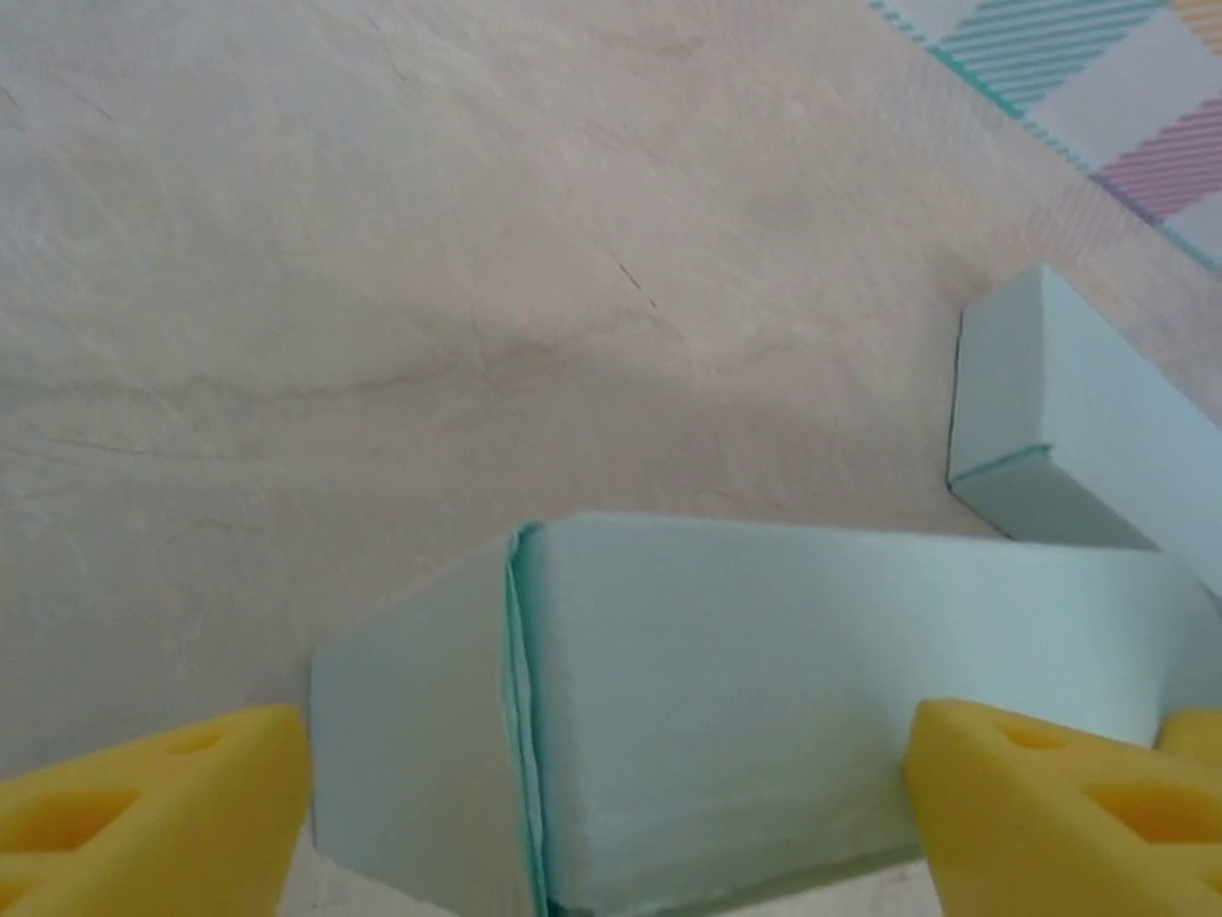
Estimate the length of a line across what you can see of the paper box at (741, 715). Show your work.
Actual span ≈ 15.8 cm
Opposite edges: (312, 715), (1161, 715)
Apparent span = 1161 - 312 = 849 px
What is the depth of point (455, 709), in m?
0.088
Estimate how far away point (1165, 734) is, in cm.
13.0
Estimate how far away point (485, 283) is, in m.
0.214
